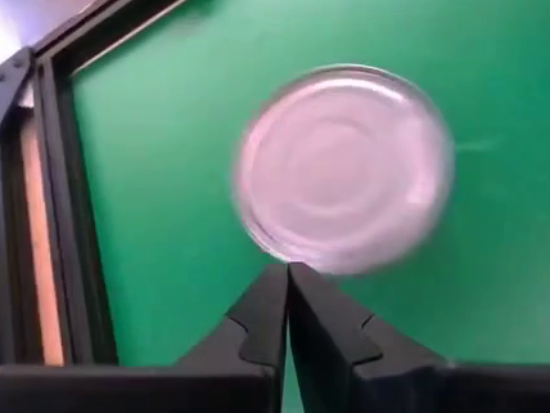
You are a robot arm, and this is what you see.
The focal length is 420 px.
**Question:** Can you tell how far the black frame rail at 50,194 is from the camera (millimetres)?
**Answer:** 261 mm from the camera.

**Question:** Determine whether pixel 452,107 is located at a distance greater than 450 mm from the camera.
**Answer:** No

**Question:** Estimate the camera's range to pixel 477,117. I need it in millimetres.
**Answer:** It's roughly 189 mm from the lens.

**Question:** Which has the larger depth value, pixel 175,7 or pixel 364,196?
**Answer:** Pixel 175,7 is further away.

**Question:** Is the camera closer to pixel 270,393 than to pixel 41,268?
**Answer:** Yes

**Question:** Please estimate how far the black frame rail at 50,194 lies from pixel 175,7. I need it in millimetres.
**Answer:** About 151 mm apart.

**Question:** In this picture, how far from the camera is pixel 225,286 (millimetres)?
**Answer:** It's 213 mm away.

**Question:** What is the direct line distance between pixel 364,196 and pixel 225,286 (millimetres)?
**Answer:** They're about 90 mm apart.

